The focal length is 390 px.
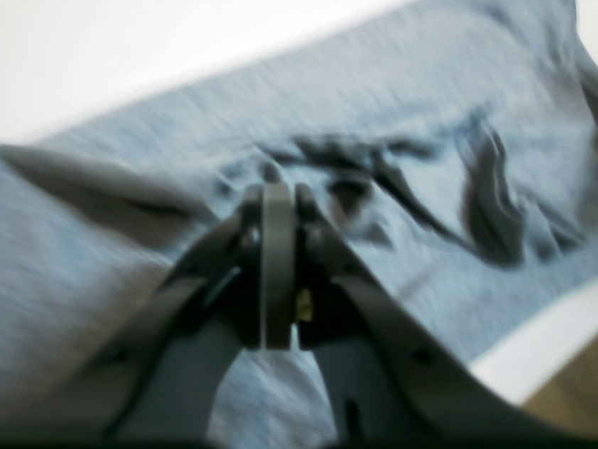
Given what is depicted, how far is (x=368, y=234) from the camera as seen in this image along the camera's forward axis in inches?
8.39

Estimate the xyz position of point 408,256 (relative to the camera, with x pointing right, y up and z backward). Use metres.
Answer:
(0.060, -0.018, -0.221)

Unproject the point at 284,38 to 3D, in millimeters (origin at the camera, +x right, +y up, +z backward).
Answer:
(-9, 116, -243)

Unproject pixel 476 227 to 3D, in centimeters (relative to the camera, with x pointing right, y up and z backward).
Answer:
(10.4, -0.2, -23.5)

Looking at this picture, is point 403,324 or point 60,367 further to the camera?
point 60,367

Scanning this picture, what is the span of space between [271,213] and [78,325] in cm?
12.6

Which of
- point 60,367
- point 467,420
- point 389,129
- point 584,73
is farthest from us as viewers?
point 584,73

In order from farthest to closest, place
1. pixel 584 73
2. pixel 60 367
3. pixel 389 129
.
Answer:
pixel 584 73 > pixel 389 129 > pixel 60 367

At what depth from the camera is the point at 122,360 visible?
6.1 cm

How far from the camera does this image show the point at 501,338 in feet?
0.724

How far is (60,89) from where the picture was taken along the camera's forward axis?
197mm

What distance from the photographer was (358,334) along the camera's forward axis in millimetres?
75

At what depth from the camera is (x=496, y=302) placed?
226 millimetres

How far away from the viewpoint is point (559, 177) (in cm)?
26.7

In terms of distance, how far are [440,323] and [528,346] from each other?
5.9 centimetres

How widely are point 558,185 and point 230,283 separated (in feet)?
0.856

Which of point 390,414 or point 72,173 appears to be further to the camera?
point 72,173

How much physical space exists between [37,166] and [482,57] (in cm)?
29.0

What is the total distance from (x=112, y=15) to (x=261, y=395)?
223 mm

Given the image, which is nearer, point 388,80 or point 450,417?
point 450,417

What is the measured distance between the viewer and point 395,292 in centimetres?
21.1

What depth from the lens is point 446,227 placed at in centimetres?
22.8

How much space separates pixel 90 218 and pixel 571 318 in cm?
27.8
